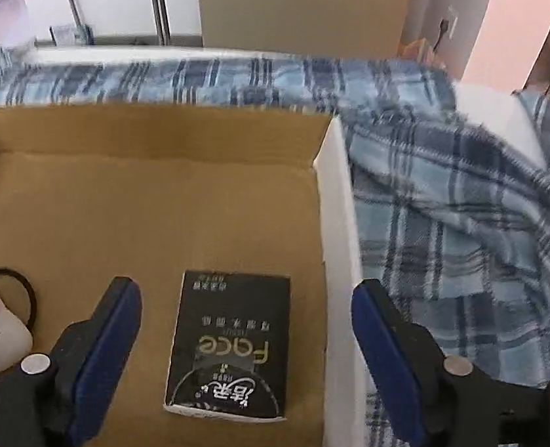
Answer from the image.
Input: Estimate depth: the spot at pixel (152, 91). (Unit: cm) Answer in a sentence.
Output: In this image, the depth of the spot at pixel (152, 91) is roughly 27.0 centimeters.
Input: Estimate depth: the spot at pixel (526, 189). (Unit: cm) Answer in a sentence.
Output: In this image, the depth of the spot at pixel (526, 189) is roughly 19.8 centimeters.
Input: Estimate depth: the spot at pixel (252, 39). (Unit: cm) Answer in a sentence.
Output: In this image, the depth of the spot at pixel (252, 39) is roughly 95.6 centimeters.
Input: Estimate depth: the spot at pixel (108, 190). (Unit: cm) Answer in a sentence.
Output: In this image, the depth of the spot at pixel (108, 190) is roughly 22.2 centimeters.
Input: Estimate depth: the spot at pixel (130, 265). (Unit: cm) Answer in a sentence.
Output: In this image, the depth of the spot at pixel (130, 265) is roughly 19.8 centimeters.
